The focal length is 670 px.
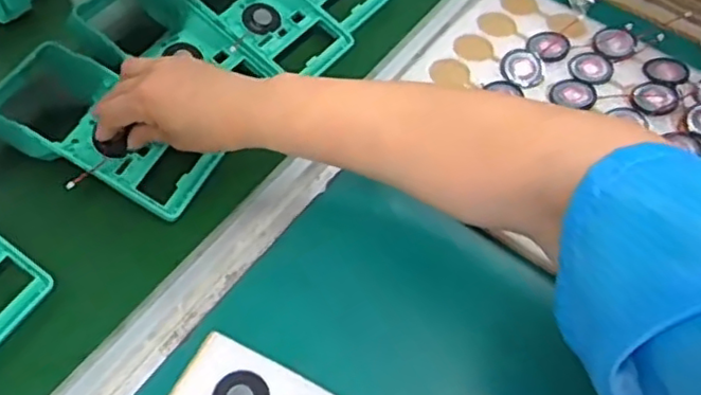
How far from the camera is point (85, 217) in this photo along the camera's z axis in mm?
483

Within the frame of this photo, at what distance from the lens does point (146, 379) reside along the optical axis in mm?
422

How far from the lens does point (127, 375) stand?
0.425 m

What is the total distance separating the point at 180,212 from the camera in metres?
0.495

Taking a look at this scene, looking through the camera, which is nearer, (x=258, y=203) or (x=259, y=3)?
(x=258, y=203)

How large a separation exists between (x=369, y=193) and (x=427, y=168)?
0.342ft

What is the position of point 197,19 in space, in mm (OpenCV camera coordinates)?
(-135, -157, 576)

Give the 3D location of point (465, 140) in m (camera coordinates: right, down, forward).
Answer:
(0.066, -0.034, 0.393)

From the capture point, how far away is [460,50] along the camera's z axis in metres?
0.588

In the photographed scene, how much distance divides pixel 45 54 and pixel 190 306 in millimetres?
253

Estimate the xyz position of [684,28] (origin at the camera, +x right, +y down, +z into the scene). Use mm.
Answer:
(303, -155, 617)

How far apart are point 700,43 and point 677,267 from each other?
0.395 metres

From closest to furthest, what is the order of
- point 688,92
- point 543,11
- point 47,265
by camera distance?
point 47,265 < point 688,92 < point 543,11

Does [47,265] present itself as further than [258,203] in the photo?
No

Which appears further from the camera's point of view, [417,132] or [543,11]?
[543,11]

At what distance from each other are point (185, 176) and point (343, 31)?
204mm

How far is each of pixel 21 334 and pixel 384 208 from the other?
26.5 cm

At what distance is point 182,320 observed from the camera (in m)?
0.447

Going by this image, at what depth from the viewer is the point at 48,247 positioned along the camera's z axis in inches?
18.30

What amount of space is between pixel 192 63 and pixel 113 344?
0.193 meters

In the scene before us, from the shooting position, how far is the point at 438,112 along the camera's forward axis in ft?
1.332

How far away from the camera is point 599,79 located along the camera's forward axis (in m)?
0.569

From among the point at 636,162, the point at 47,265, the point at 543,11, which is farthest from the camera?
the point at 543,11
